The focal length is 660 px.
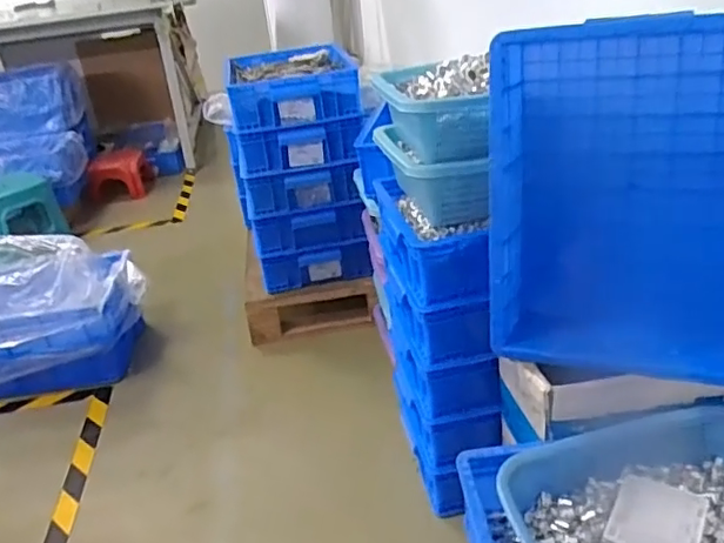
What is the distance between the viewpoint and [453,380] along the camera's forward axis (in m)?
1.048

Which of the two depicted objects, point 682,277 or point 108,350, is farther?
point 108,350

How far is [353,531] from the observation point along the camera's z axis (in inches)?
44.03

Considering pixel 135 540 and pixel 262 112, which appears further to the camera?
pixel 262 112

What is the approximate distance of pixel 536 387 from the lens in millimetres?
842

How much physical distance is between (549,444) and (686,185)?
0.368 m

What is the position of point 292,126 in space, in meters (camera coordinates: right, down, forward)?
(-0.159, -0.330, 1.508)

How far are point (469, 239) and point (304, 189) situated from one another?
723mm

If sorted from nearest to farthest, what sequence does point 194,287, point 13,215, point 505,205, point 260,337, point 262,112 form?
point 505,205
point 262,112
point 260,337
point 13,215
point 194,287

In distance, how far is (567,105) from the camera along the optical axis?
2.793 feet

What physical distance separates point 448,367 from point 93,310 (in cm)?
89.3

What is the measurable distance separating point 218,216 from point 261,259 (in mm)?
940

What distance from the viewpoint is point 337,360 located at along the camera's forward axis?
1.755 metres

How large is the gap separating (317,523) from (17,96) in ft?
6.997

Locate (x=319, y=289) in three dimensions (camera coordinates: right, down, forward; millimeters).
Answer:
(-111, 47, 1722)

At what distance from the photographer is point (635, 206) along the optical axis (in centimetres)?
87.0

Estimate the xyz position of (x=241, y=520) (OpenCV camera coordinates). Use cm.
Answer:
(-21.0, 43.3, 115.6)

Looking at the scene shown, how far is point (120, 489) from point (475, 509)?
2.662 ft

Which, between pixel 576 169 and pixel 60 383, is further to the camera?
pixel 60 383

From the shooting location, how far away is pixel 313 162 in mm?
1554

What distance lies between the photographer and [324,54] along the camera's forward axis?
66.81 inches

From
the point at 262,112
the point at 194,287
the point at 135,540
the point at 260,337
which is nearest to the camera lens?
the point at 135,540

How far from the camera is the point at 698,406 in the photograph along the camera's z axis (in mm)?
828
